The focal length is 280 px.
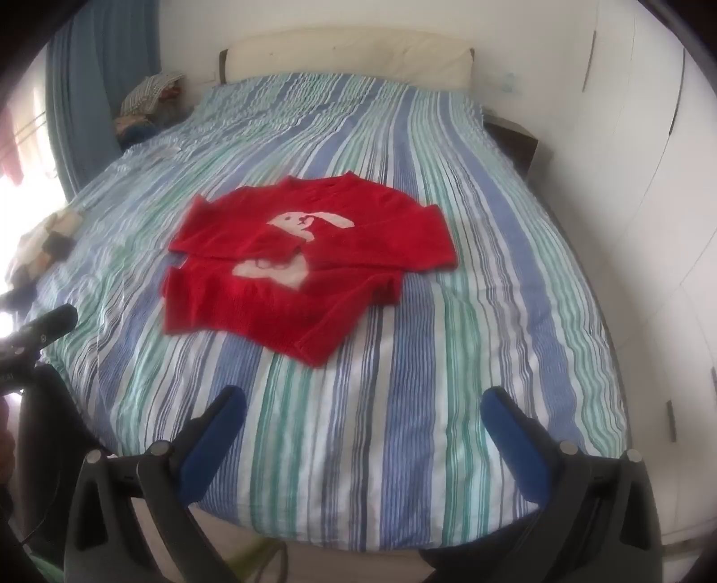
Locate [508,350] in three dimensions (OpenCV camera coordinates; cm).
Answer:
(19.1, 5.4, 32.6)

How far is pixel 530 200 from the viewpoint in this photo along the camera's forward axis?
21.81 inches

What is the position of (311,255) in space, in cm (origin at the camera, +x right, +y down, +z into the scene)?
(-7.6, -7.8, 39.9)

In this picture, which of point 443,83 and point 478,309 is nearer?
point 478,309

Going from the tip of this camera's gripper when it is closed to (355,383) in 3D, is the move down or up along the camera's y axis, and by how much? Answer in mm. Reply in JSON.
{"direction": "down", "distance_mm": 43}

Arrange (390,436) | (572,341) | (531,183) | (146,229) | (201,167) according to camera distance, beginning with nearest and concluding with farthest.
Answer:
(390,436) → (572,341) → (146,229) → (201,167) → (531,183)

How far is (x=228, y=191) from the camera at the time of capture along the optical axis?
529 millimetres

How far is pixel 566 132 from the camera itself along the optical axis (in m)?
1.080

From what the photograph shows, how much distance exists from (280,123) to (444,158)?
2.343 ft

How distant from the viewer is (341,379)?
29.2 centimetres

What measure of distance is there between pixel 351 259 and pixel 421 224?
13.5 cm

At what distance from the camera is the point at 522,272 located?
0.400 metres

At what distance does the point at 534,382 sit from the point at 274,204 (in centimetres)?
52.7

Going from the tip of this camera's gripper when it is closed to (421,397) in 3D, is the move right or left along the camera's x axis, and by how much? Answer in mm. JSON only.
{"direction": "right", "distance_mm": 63}

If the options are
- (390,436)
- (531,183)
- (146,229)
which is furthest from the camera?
(531,183)

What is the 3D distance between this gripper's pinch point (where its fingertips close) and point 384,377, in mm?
175

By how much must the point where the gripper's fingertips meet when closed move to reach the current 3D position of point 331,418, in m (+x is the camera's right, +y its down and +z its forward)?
(-0.033, 0.076, 0.140)

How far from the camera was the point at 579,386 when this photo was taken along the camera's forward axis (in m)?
0.284

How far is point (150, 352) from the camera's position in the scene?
29.0cm

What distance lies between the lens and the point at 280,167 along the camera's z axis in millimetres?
598

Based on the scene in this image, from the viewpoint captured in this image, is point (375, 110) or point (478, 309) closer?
point (478, 309)

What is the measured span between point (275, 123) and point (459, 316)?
1.093m

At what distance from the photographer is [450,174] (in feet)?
1.948

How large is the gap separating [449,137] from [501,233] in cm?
61.0

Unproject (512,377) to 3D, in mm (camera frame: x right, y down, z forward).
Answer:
(187, 86, 305)

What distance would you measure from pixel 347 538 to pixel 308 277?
12.75 inches
